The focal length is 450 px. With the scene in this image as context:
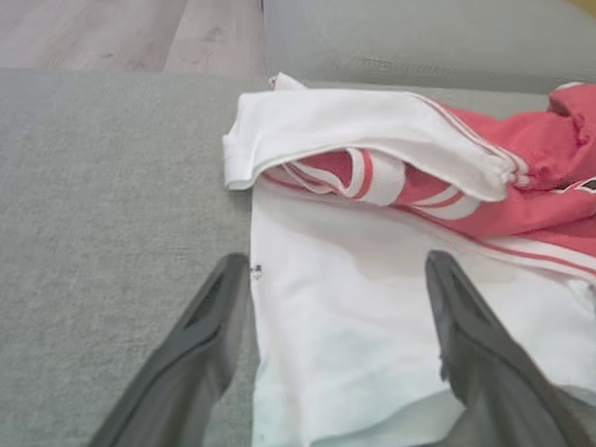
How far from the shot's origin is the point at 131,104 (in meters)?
0.28

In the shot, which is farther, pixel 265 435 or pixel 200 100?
pixel 200 100

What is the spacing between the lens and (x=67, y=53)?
1205 mm

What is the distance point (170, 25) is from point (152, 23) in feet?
0.17

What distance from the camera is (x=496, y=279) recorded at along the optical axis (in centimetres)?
16.8

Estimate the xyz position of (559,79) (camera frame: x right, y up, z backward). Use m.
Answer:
(0.324, 0.179, -0.528)

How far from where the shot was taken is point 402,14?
1.840 feet

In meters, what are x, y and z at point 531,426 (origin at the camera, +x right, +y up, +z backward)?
(0.034, -0.029, -0.061)

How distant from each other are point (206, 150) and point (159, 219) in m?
0.06

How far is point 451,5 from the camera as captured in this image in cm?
59.6

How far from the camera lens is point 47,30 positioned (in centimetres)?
131.1

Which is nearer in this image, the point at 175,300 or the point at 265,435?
the point at 265,435

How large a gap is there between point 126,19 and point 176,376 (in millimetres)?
1607

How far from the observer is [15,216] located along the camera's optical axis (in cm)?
18.6

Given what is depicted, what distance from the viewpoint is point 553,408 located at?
0.06m

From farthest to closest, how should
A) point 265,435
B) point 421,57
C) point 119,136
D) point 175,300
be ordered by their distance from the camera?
point 421,57 → point 119,136 → point 175,300 → point 265,435

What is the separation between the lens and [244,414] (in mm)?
130

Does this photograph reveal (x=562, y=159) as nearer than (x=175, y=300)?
No

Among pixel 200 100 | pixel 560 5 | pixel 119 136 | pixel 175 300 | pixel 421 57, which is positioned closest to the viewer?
pixel 175 300

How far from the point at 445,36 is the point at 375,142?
0.44m

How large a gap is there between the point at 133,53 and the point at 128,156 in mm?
1170

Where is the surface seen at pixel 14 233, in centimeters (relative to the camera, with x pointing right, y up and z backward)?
(-10.8, -0.4, -17.8)
